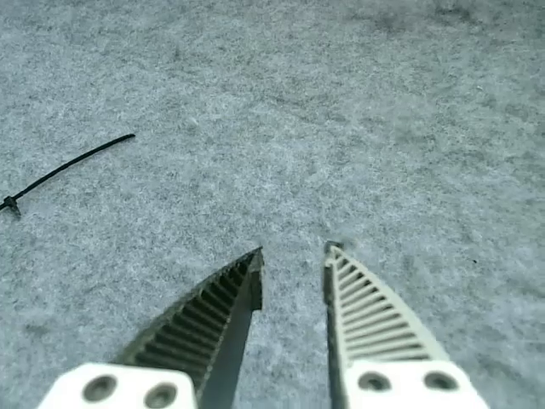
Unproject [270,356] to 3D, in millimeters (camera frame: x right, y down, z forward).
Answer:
(-1, 62, 156)

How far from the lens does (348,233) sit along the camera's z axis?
17.4 centimetres

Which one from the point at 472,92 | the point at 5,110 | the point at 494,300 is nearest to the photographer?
the point at 494,300

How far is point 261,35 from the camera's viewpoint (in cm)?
24.1

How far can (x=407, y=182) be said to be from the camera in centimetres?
18.2

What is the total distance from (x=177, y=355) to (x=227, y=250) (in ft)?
0.309

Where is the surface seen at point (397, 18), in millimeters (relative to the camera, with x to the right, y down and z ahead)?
(74, -111, 231)

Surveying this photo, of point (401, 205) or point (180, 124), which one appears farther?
point (180, 124)

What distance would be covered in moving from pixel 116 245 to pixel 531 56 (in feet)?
0.779

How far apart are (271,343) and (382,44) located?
17.5cm

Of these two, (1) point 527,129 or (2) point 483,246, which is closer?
(2) point 483,246

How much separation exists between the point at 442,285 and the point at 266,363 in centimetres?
7.9

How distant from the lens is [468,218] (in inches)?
6.70

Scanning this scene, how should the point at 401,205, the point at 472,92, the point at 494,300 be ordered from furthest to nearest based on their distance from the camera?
1. the point at 472,92
2. the point at 401,205
3. the point at 494,300

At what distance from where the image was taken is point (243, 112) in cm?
21.4

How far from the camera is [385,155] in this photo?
0.190 meters

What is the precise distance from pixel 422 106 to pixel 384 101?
19 millimetres

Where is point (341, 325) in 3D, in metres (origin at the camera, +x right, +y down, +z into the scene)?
(0.016, 0.029, 0.092)

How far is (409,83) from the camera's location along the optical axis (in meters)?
0.208

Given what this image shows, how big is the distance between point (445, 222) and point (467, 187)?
2.1 centimetres

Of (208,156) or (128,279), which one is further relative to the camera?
(208,156)

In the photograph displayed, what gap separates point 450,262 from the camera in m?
0.163

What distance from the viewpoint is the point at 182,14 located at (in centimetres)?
26.1
